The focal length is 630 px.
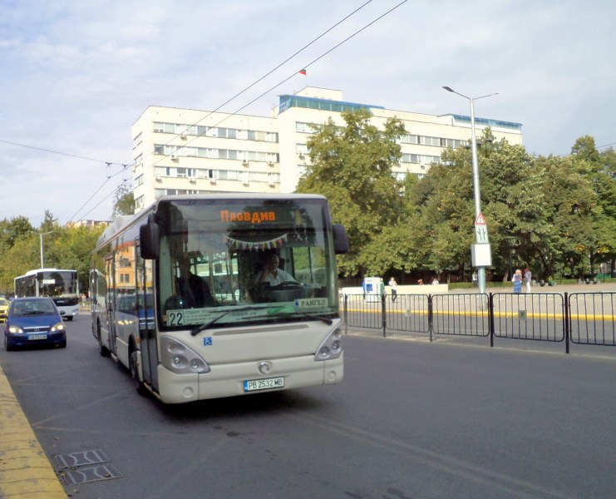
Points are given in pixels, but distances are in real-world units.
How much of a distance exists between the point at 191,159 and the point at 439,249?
33.2 meters

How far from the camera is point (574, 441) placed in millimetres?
6113

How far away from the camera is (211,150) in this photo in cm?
7250

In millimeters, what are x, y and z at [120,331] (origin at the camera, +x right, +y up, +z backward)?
(-3417, -1496, -11531)

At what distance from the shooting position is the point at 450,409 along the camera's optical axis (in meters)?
7.67

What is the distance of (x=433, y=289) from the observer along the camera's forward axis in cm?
4716

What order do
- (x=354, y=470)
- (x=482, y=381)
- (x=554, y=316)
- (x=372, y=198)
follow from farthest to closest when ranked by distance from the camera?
(x=372, y=198), (x=554, y=316), (x=482, y=381), (x=354, y=470)

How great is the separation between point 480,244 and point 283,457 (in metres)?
20.2

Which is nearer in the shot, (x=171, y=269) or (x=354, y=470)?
(x=354, y=470)

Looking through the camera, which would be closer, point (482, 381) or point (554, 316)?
point (482, 381)

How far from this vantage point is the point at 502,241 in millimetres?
50562

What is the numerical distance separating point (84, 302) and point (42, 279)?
2870cm

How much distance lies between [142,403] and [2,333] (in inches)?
775

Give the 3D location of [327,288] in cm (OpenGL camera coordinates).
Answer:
(24, -48, -791)

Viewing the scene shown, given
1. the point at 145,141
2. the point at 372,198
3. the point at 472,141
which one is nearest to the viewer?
the point at 472,141

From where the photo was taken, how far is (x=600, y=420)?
273 inches

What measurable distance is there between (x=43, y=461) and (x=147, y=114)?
67.3m

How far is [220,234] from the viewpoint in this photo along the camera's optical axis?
7.57 m

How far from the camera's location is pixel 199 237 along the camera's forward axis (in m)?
7.48

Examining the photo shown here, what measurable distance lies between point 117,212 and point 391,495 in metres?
77.3

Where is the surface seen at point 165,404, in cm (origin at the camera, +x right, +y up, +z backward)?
(-199, -216, -880)

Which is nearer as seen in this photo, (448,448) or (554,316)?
(448,448)

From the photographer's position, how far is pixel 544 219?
5178cm
